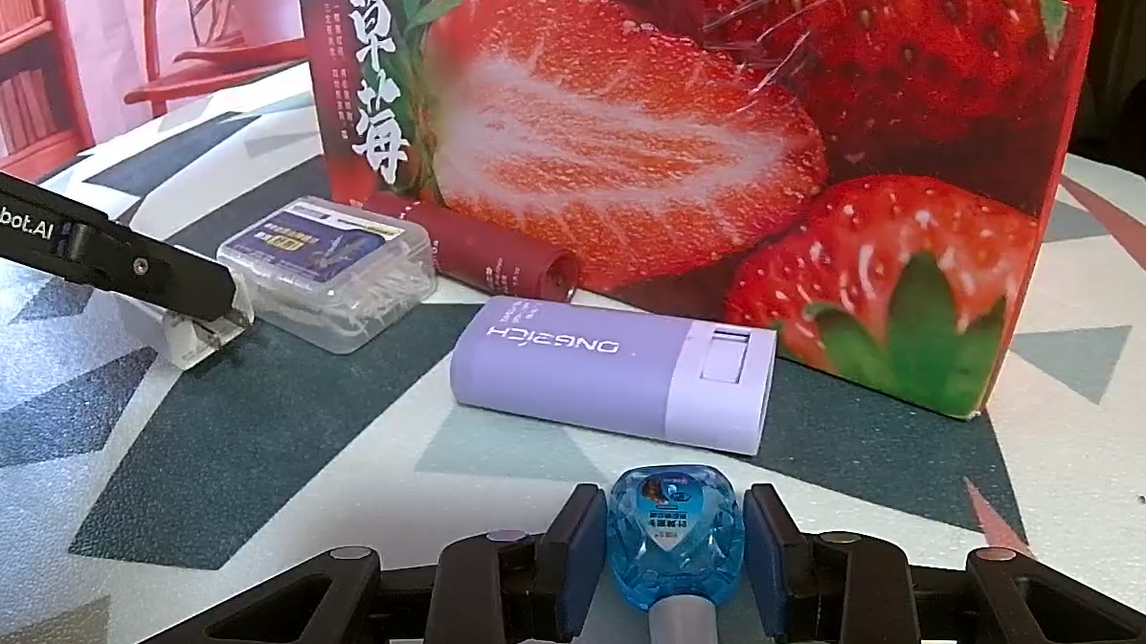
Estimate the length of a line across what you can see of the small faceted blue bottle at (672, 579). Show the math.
True span ≈ 2.4 cm
Edge pixels: (616, 579), (736, 579)
Apparent span = 736 - 616 = 120 px
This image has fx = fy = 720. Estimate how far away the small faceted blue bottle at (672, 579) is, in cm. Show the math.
Distance = focal length · true span / apparent span = 720 · 2.4 / 120 = 14.4 cm
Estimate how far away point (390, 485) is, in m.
0.182
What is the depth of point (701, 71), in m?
0.188
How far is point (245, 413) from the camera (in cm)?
20.1
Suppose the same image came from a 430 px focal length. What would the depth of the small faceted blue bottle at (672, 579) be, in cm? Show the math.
Distance = focal length · true span / apparent span = 430 · 2.4 / 120 = 8.6 cm
